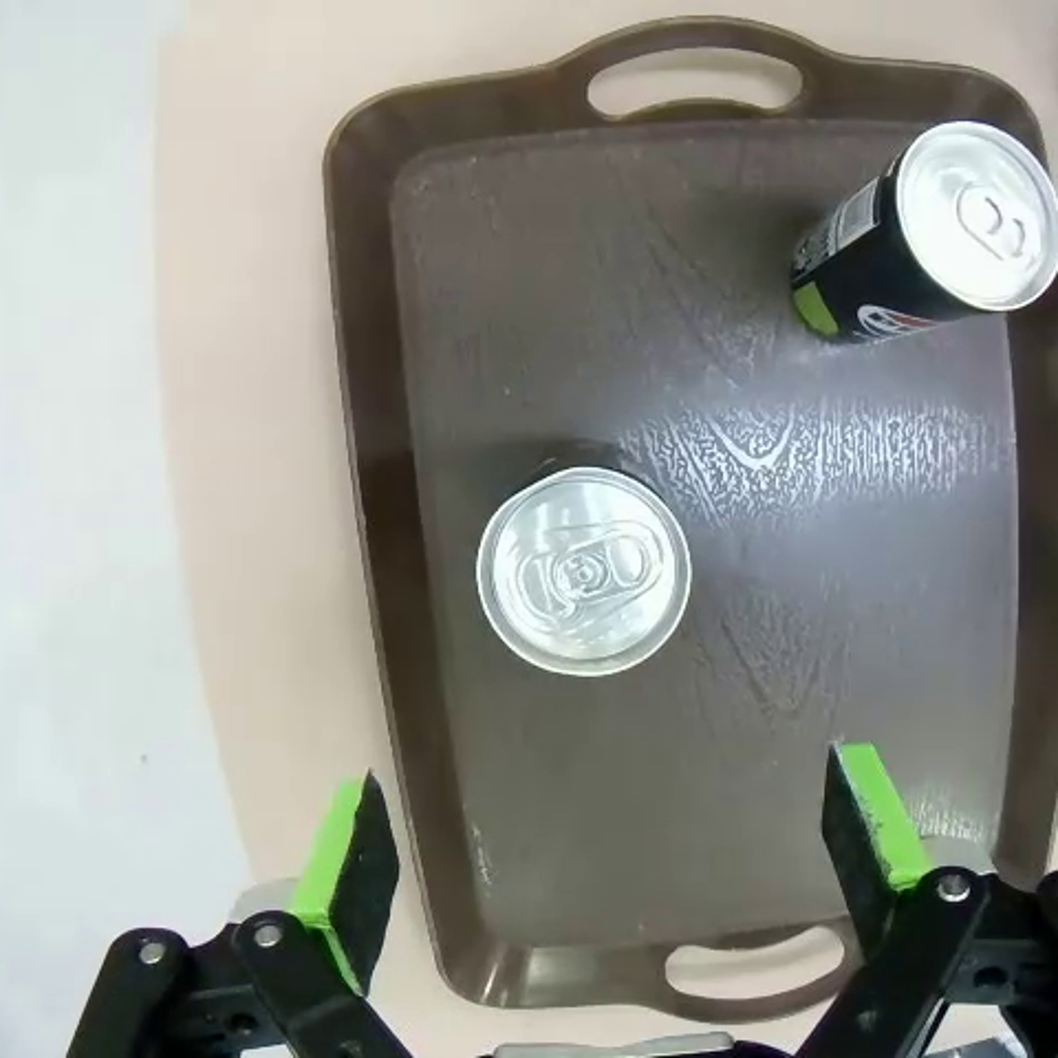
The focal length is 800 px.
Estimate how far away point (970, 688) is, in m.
0.318
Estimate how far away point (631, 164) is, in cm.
28.8
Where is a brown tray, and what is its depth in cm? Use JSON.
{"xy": [748, 549], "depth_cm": 31.1}
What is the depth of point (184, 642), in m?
0.328
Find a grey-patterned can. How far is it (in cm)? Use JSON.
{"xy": [585, 567], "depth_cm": 19.3}
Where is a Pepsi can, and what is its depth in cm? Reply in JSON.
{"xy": [933, 234], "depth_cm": 17.7}
